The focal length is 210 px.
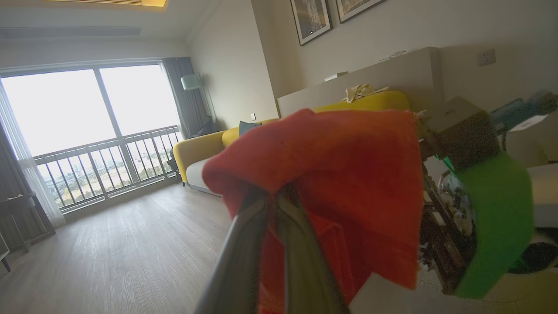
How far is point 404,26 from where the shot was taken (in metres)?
1.44

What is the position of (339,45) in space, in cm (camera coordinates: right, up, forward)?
(53.3, 90.3, 182.6)

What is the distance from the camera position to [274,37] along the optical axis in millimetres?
2252

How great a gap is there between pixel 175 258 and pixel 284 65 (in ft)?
6.64

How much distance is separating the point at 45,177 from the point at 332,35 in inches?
138.97

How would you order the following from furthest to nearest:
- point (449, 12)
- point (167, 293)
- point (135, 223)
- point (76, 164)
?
1. point (76, 164)
2. point (135, 223)
3. point (449, 12)
4. point (167, 293)

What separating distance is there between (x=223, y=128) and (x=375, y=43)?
7.661 ft

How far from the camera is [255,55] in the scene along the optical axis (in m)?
2.29

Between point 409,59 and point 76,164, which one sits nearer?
point 409,59

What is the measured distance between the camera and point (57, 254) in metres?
1.63

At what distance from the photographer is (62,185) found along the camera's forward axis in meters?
2.49

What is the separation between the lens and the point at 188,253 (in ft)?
4.08

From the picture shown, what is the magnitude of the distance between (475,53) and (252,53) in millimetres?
1885

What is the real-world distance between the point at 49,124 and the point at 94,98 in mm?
572

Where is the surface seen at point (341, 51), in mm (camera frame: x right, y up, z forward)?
(554, 853, 1824)

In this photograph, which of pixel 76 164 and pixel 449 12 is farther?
pixel 76 164

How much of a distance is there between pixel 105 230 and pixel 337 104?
7.685 ft

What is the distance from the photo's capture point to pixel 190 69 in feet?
11.02

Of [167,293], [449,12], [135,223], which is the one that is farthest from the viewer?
[135,223]

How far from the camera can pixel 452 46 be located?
1285 millimetres

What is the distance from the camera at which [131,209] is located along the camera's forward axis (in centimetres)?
240.5

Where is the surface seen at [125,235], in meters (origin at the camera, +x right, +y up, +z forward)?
(-1.253, -0.703, 1.723)

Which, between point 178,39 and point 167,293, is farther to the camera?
point 178,39
